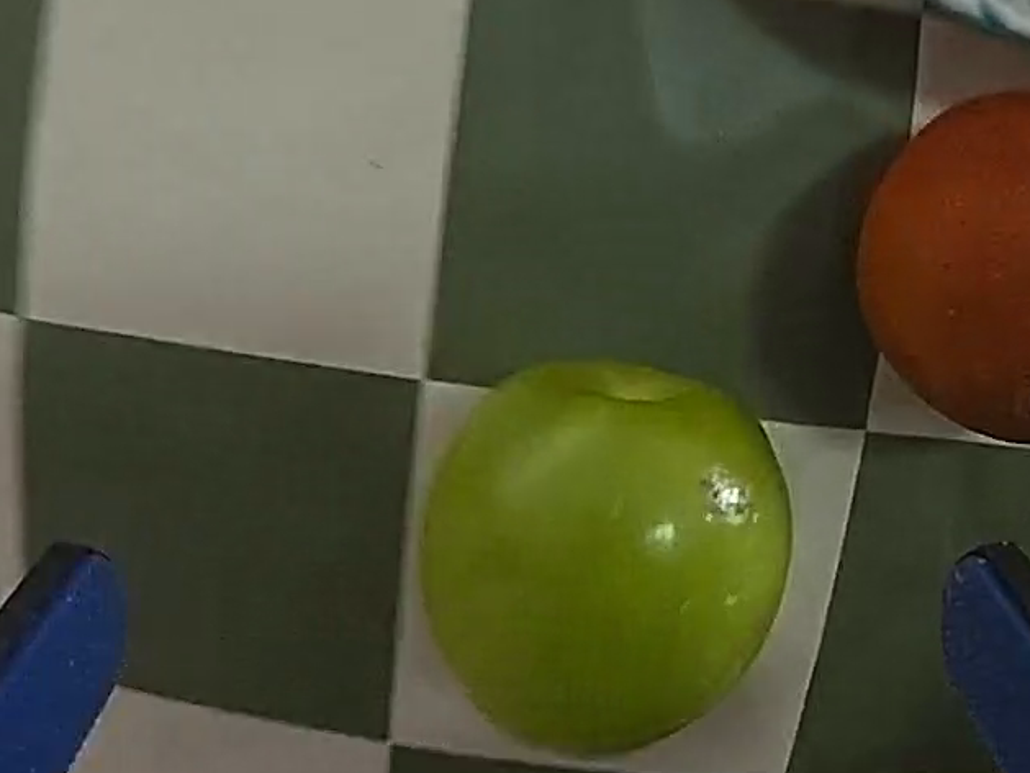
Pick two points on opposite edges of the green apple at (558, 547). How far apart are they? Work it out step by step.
True size ≈ 5.4 cm
Endpoints: (424, 514), (778, 602)
Apparent size = √((778 - 424)² + (602 - 514)²) = 365 px
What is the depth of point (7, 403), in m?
0.17
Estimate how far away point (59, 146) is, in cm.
16.4
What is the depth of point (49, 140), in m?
0.16
